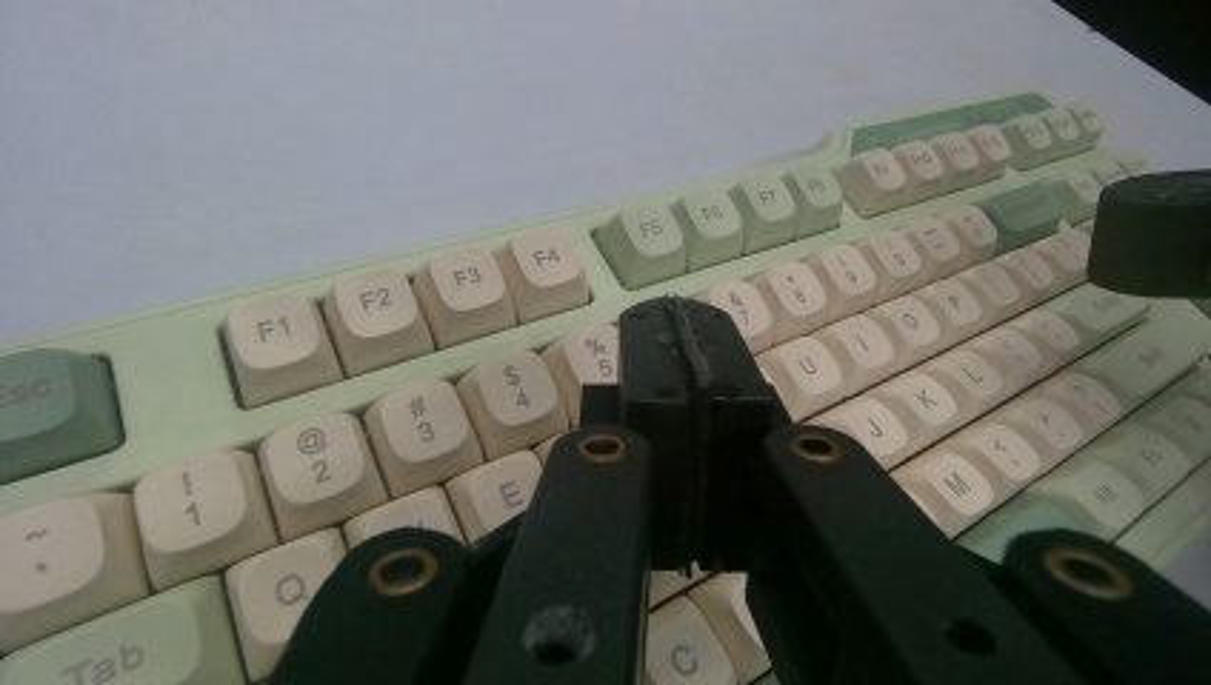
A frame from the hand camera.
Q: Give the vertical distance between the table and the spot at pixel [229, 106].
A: 0.000 m
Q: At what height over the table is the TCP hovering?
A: 0.054 m
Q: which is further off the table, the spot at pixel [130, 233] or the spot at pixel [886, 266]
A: The spot at pixel [886, 266]
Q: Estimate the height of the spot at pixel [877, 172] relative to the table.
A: 0.041 m
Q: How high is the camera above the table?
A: 0.142 m
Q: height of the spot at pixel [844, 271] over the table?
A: 0.037 m
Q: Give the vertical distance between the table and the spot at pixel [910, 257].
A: 0.037 m
